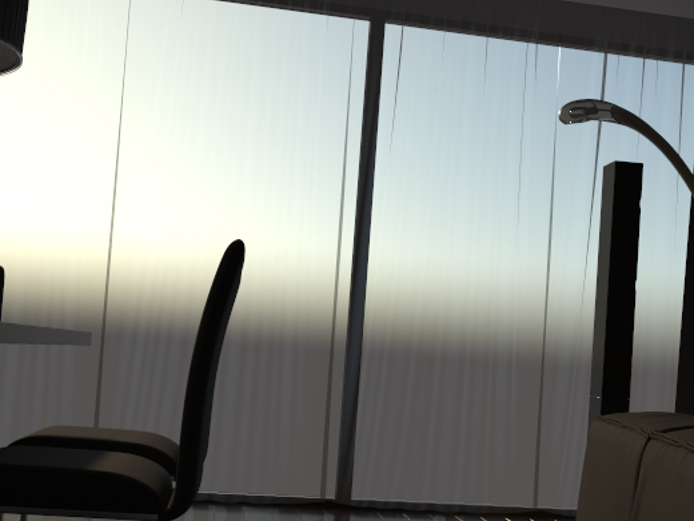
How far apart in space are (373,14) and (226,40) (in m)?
0.75

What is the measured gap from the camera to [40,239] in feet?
18.1

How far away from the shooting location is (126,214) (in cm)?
560

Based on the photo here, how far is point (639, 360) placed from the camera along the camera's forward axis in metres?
6.06

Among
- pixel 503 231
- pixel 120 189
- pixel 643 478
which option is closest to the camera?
pixel 643 478

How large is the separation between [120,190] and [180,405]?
3.47 ft

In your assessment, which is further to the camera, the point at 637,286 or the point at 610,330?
the point at 637,286

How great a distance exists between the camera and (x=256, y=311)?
225 inches

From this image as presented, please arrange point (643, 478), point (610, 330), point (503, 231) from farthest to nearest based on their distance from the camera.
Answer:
point (503, 231), point (610, 330), point (643, 478)

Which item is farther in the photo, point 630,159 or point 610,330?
point 630,159

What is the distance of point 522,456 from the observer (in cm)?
591

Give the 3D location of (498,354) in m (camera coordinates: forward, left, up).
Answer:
(5.94, -0.77, -0.48)

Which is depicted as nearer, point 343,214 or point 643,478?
point 643,478

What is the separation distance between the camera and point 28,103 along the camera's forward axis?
18.1 ft

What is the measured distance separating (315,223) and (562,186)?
131 cm

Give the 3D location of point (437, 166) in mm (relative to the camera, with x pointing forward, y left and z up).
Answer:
(5947, -458, 476)

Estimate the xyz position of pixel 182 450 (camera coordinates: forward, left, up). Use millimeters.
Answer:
(2316, 325, -375)

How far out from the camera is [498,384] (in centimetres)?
592

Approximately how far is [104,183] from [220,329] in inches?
133

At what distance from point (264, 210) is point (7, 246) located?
1218 millimetres

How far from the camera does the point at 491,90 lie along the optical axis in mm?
6040

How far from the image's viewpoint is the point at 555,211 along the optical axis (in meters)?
6.02

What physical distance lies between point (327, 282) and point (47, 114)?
1.55m
